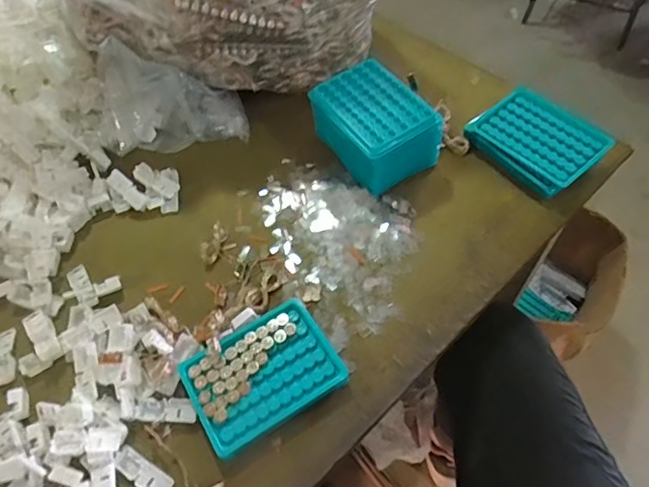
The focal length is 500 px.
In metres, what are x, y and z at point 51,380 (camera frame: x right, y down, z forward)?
(-0.262, 0.132, 0.478)

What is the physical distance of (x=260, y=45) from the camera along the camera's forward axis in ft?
1.85

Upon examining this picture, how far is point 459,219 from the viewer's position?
1.829 feet

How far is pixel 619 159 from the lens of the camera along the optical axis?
579 mm

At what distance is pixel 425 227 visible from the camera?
548mm

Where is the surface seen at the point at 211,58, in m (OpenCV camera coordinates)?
(-0.130, -0.211, 0.572)

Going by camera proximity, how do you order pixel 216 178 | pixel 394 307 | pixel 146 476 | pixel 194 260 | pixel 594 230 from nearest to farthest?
pixel 146 476
pixel 394 307
pixel 194 260
pixel 216 178
pixel 594 230

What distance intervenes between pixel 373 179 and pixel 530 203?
176mm

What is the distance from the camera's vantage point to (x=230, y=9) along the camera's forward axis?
1.723 feet

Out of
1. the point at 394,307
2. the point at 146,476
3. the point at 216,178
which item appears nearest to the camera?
the point at 146,476

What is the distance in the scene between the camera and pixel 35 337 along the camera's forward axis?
1.551 feet

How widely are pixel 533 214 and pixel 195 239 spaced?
37.3 cm

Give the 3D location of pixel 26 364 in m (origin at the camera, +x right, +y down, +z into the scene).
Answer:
(-0.286, 0.116, 0.478)

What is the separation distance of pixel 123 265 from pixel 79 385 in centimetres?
14.1

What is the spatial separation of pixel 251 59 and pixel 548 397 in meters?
0.48

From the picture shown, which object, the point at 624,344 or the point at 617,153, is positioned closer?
the point at 617,153

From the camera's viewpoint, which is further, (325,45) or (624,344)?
(624,344)

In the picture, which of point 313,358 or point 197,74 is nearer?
point 313,358

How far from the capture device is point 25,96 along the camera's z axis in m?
0.62

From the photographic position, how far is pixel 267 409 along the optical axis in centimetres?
43.9

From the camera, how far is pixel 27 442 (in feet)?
1.42

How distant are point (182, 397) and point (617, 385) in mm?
1128

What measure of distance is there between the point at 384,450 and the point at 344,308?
0.36 m
